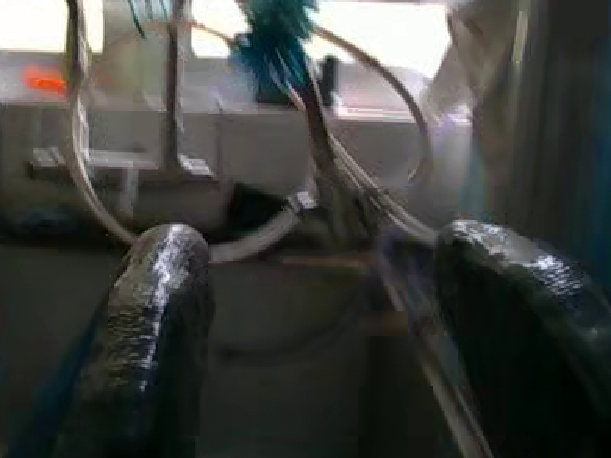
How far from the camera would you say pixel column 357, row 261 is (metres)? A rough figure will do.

about 0.59 metres

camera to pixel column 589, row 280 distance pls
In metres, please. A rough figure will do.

about 0.08 metres

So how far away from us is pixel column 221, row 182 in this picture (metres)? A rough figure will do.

about 0.62 metres

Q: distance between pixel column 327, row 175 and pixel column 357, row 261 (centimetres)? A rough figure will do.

about 15 centimetres

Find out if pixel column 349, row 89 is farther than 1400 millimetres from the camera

no

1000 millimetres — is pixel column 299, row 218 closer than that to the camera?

yes

